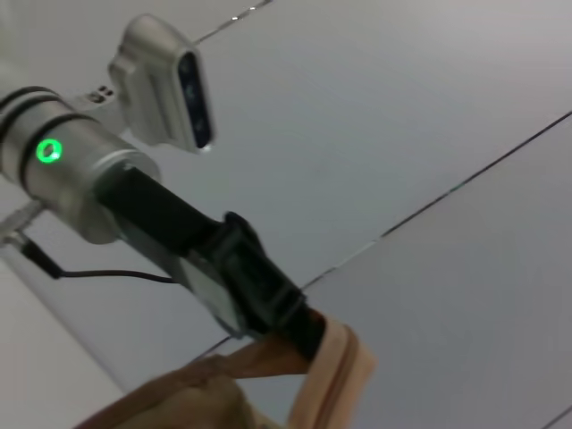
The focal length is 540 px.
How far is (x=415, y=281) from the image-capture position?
2.514ft

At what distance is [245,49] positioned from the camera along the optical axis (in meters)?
0.705

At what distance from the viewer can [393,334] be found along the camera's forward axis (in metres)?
0.743

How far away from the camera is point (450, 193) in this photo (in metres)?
0.809

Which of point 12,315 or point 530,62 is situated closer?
point 12,315

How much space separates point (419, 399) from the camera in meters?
0.710

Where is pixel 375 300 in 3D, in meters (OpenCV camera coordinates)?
(0.117, 0.119, 0.757)

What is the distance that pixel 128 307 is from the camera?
779mm

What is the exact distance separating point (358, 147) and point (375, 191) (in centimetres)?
7.9

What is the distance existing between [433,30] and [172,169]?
1.368ft

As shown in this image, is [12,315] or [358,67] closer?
[12,315]

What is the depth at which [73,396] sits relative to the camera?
0.658 meters

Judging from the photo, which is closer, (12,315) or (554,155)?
(12,315)

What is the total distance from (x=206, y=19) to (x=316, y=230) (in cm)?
34.0

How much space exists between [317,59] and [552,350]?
514 millimetres

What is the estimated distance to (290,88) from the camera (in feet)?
2.438

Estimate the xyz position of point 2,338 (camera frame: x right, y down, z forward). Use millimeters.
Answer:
(-305, 129, 576)

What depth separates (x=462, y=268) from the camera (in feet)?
2.529

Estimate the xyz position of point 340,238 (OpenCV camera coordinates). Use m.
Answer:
(0.077, 0.035, 0.846)

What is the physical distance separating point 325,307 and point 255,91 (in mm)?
310

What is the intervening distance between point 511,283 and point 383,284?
18.0cm
